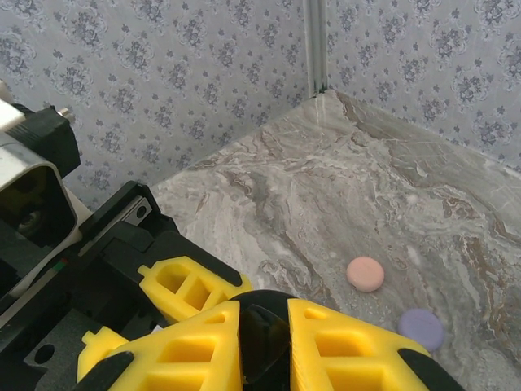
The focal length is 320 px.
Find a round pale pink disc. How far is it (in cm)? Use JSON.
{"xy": [364, 273], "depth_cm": 43.1}
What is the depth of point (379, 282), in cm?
42.2
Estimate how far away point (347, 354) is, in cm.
7.2
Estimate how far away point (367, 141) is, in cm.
64.8
